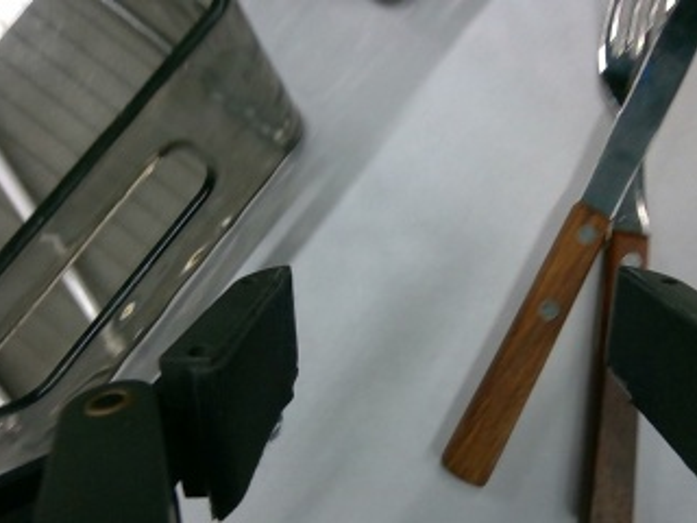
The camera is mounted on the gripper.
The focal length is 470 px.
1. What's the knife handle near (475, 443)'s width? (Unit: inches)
about 0.5 in
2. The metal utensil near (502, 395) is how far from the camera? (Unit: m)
about 0.152 m
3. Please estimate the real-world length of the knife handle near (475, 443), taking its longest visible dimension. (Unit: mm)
about 97 mm
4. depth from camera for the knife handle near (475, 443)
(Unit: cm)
about 15.1 cm
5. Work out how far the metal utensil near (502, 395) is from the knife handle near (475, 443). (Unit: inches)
about 0.7 in
